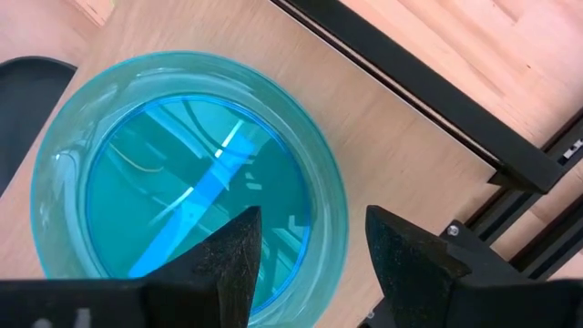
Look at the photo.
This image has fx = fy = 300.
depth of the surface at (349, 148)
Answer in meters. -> 0.139
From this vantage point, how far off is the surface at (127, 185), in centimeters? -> 14.9
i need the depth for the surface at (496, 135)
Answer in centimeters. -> 9.8
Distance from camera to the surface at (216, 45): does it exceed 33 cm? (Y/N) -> N
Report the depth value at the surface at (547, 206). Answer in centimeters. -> 26.3
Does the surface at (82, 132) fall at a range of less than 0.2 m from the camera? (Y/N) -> Y
